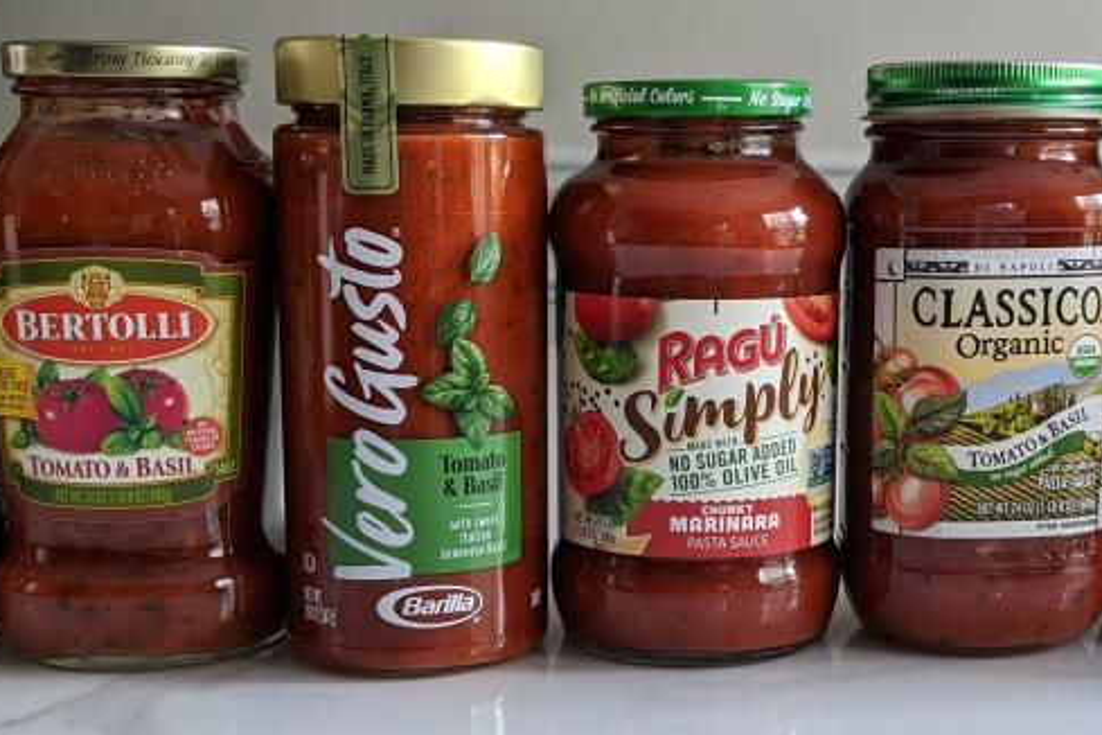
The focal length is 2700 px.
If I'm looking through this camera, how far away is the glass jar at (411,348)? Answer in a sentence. Along the camera's viewing axis, the glass jar at (411,348) is 76.3 centimetres out.
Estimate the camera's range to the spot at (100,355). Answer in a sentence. From the viewpoint of this photo, the spot at (100,355) is 76.2 centimetres away.
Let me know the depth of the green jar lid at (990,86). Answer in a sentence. The green jar lid at (990,86) lies at roughly 77.2 centimetres from the camera.
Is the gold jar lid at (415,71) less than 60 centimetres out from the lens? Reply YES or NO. NO
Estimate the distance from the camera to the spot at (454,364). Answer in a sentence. The estimated depth of the spot at (454,364) from the camera is 76.7 centimetres.
